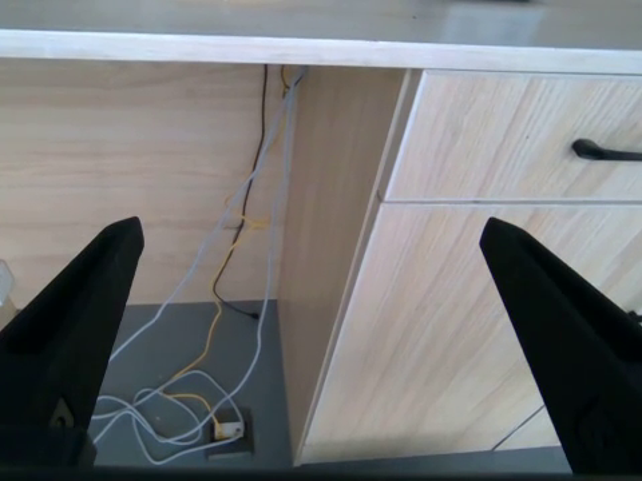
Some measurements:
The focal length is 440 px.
the point at (x=471, y=358) camera range - 68.7cm.
lens-to-point at (x=637, y=40) distance - 37.0cm.
the point at (x=438, y=392) camera distance - 75.8cm.
depth order the point at (x=375, y=324) vs the point at (x=190, y=43) - farther - The point at (x=375, y=324).
distance the point at (x=375, y=324) to the point at (x=471, y=358) - 20.8cm.
lens-to-point at (x=431, y=437) distance - 90.7cm.
the point at (x=70, y=107) depth value - 80.5cm.
